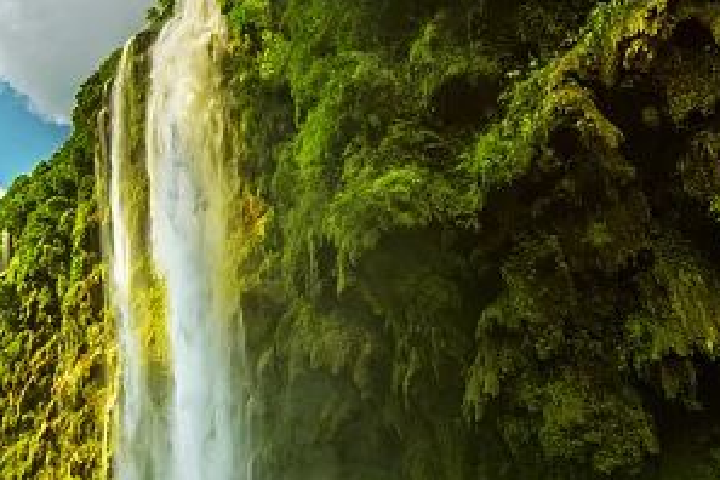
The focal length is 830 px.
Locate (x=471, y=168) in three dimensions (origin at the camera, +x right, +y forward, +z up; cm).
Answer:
(196, 1559, 129)

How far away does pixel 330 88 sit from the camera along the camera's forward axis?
18.8 metres

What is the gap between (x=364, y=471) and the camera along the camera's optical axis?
65.4 ft

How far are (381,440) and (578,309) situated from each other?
22.1ft

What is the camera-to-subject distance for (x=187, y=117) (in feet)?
96.0

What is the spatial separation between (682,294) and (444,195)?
427 cm

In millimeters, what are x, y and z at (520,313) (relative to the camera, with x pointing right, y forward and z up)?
(2721, 14969, -1297)

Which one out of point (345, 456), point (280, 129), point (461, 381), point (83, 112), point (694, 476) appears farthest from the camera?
point (83, 112)

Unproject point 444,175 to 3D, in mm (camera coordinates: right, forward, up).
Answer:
(1546, 16151, 1206)

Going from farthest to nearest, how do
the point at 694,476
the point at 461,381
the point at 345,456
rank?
the point at 345,456 → the point at 461,381 → the point at 694,476

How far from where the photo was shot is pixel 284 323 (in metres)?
21.8

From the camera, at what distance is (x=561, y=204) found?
14.6 meters

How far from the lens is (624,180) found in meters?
14.1

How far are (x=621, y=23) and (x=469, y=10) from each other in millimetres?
3728

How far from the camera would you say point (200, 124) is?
28794mm

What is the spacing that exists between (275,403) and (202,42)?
14.4 metres

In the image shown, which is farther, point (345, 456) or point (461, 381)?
point (345, 456)

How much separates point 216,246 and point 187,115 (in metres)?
5.18

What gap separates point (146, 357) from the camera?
30.2 meters

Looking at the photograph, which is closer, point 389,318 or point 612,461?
point 612,461

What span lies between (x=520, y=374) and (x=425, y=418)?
3253 millimetres

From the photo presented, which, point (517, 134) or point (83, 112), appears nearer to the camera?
point (517, 134)

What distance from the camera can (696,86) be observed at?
13540 mm
